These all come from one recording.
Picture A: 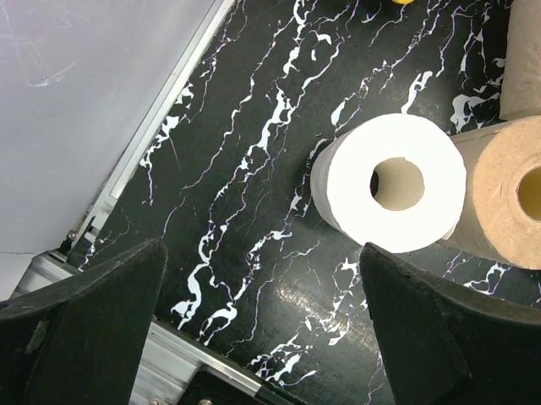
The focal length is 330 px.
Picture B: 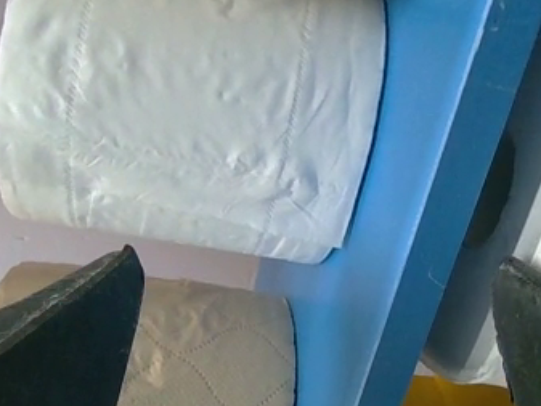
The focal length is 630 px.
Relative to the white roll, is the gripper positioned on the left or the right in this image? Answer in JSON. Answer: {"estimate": "right"}
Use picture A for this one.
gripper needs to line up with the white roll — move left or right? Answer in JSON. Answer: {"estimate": "right"}
